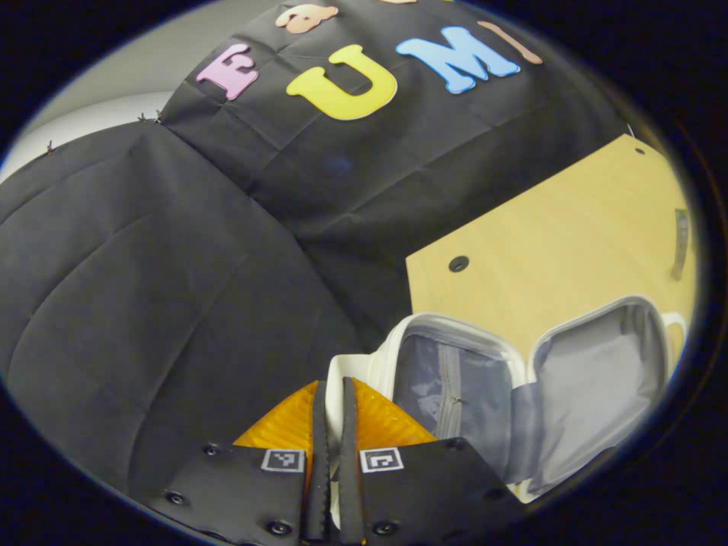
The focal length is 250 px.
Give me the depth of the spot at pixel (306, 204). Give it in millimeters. Approx. 1043mm
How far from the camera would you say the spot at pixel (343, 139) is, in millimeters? Approx. 831mm
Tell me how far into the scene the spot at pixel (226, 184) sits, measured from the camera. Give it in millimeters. Approx. 982mm
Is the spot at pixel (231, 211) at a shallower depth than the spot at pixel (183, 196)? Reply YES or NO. NO
